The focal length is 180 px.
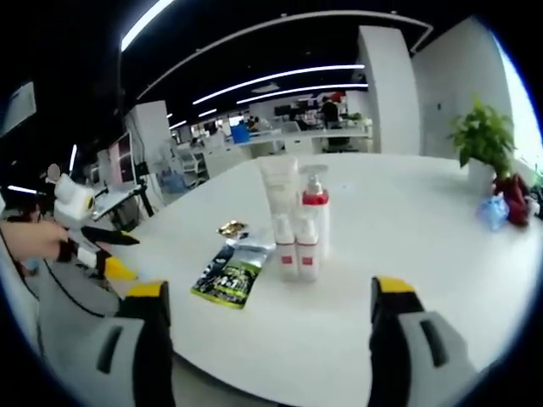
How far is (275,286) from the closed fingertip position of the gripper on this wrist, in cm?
15.9

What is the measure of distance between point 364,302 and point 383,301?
176mm

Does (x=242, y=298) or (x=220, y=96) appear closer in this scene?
(x=242, y=298)

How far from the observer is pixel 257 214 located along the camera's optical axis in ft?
1.655

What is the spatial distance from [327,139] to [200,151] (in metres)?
2.415

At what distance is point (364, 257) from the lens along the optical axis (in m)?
0.277

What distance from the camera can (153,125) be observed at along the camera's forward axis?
3661mm

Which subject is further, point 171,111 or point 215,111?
point 215,111

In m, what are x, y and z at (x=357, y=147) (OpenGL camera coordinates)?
(1.646, 1.021, -2.925)

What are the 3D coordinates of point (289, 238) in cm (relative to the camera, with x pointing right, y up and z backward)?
(2.6, -4.8, -23.0)

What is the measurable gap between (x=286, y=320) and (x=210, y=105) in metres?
6.242

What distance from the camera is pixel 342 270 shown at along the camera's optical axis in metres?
0.264

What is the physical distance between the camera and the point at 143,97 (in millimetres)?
3210

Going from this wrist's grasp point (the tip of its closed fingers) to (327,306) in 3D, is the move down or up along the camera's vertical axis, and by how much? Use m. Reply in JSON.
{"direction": "down", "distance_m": 0.092}

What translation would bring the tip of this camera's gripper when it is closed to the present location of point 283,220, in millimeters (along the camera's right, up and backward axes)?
(7, 32, -100)

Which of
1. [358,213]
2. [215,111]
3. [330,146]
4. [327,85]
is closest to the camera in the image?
[358,213]

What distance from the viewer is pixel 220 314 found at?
0.736ft

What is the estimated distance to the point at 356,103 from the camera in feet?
14.231

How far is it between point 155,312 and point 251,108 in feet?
19.760

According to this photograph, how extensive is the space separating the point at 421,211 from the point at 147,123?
5.199m

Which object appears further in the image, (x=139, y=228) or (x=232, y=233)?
(x=139, y=228)

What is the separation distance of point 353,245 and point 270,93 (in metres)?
5.766

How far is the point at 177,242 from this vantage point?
0.429m

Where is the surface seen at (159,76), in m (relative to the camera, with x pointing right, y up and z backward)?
(-2.275, 2.591, -2.418)

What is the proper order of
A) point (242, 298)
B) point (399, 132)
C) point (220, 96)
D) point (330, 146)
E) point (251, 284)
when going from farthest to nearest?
point (220, 96)
point (330, 146)
point (399, 132)
point (251, 284)
point (242, 298)

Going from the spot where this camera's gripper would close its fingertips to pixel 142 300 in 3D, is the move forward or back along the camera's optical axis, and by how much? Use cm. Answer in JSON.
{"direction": "back", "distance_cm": 6.2}

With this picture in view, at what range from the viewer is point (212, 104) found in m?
5.040
